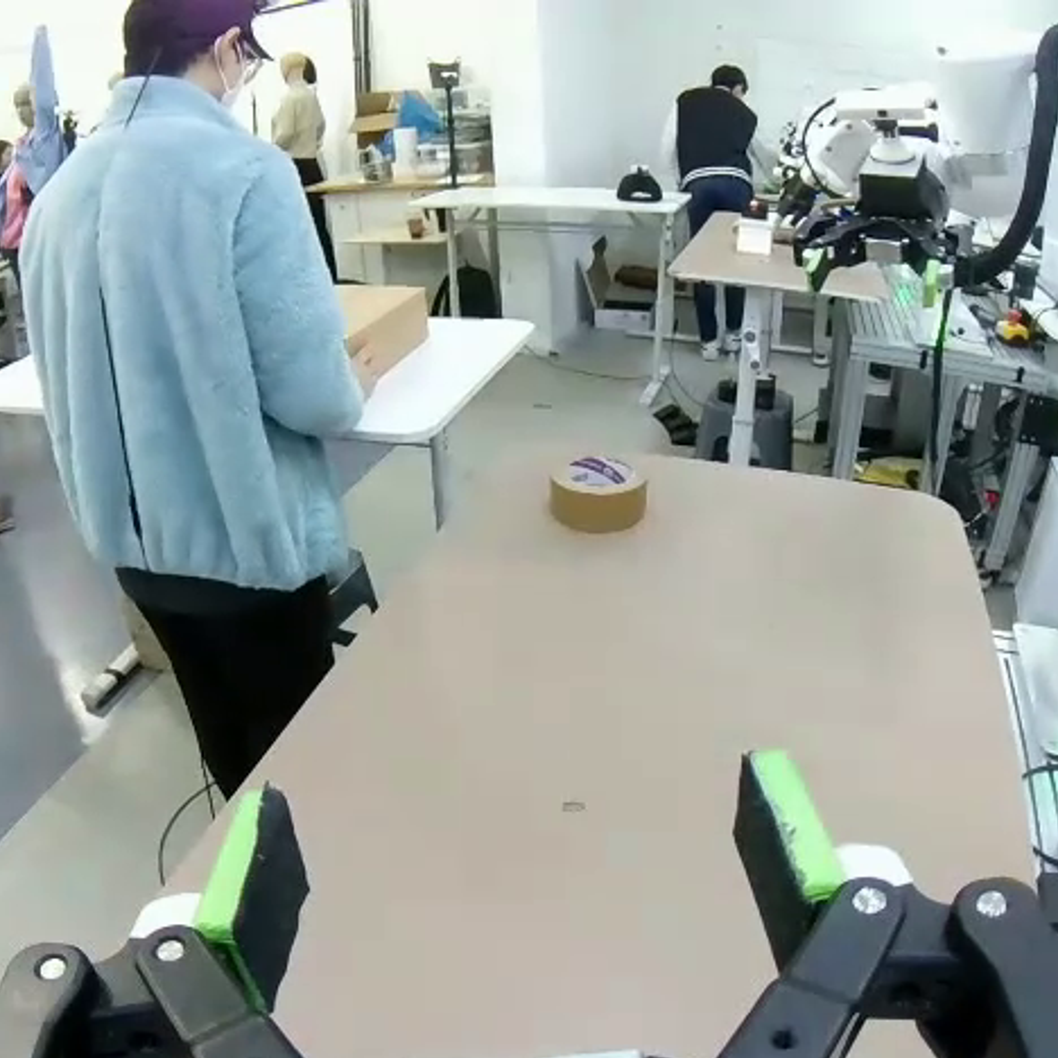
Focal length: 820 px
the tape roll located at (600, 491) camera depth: 0.854 meters
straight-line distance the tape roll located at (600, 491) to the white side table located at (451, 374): 0.590 meters
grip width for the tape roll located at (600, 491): 0.106 meters
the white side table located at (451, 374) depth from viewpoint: 1.369 meters
